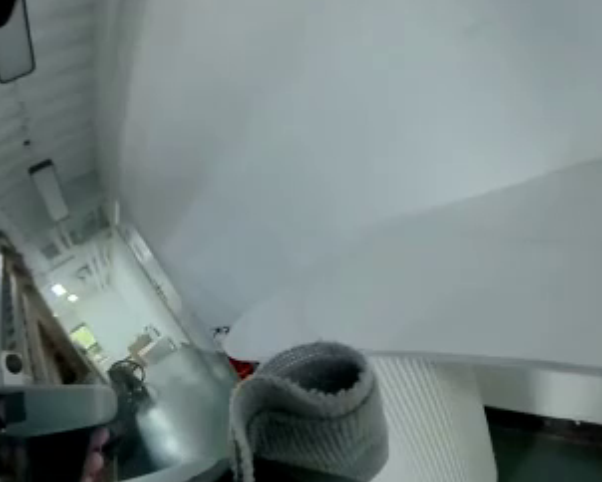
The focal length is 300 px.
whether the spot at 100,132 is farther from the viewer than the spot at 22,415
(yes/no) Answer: Yes
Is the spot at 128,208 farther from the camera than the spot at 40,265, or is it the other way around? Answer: spot at 40,265
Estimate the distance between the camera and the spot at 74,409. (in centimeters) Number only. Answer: 13
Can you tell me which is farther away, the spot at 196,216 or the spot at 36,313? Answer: spot at 36,313
